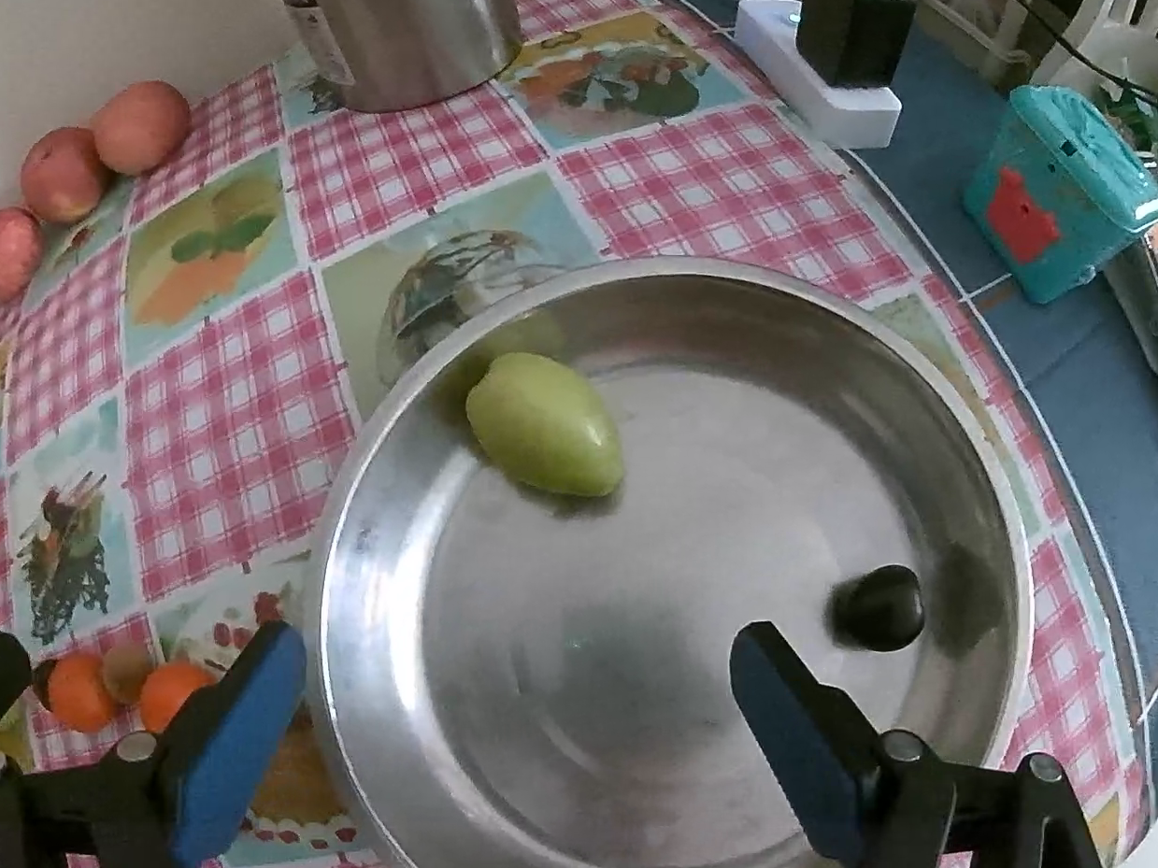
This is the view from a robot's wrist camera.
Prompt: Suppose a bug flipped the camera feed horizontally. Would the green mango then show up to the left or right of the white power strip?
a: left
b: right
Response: b: right

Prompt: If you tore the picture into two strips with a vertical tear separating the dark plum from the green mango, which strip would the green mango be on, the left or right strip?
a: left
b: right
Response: a: left

